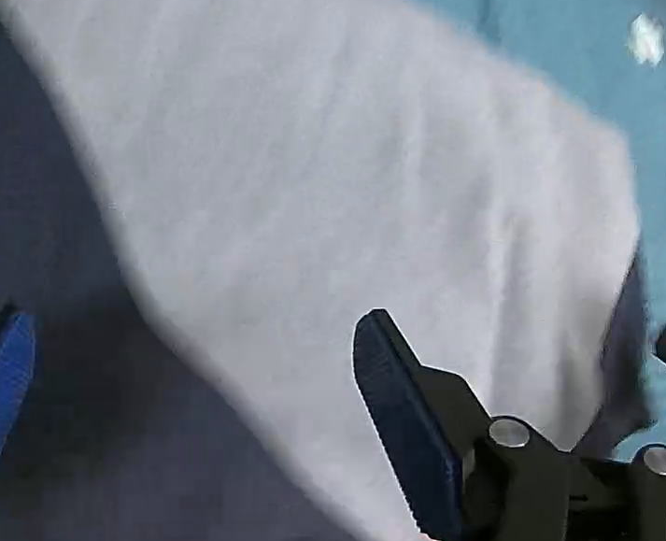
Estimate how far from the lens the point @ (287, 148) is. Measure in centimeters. 21.7
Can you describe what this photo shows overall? A close-up view shows a pale grey piece of fabric lying with darker grey-blue fabric on a teal surface. A black gripper jaw with a dark blue pad reaches in from the lower right, and a bright blue tip shows at the left edge. A small whitish object or mark is in the upper right corner.
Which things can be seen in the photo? Pale grey fabric, dark grey-blue fabric, teal surface, gripper jaws, small whitish spot
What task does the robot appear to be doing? Handling or folding cloth
